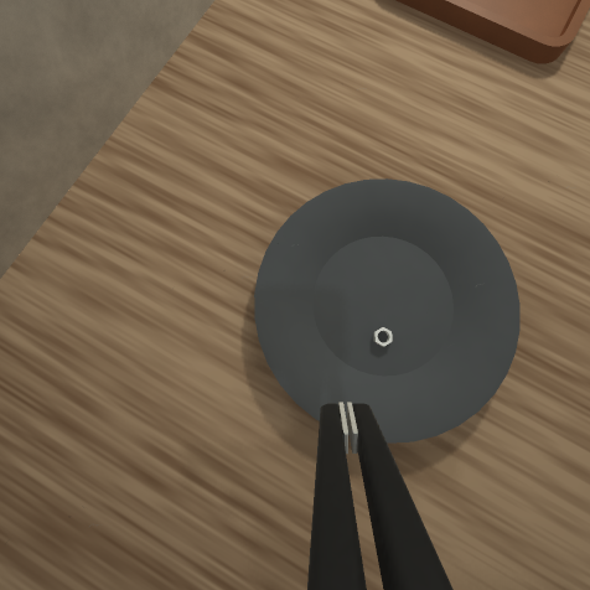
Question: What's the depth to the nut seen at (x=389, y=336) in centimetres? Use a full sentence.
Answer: Relative to the camera, the nut seen at (x=389, y=336) sits at a depth of 19.4 cm.

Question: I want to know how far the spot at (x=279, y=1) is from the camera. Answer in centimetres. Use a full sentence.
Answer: From the lens, the spot at (x=279, y=1) is about 24.9 cm away.

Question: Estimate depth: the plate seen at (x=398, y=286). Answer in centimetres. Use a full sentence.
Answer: The z-distance from the camera to the plate seen at (x=398, y=286) is 20.4 cm.

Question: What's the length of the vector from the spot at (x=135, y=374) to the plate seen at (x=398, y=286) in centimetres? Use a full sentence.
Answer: A straight line from the spot at (x=135, y=374) to the plate seen at (x=398, y=286) would be 16.3 cm long.

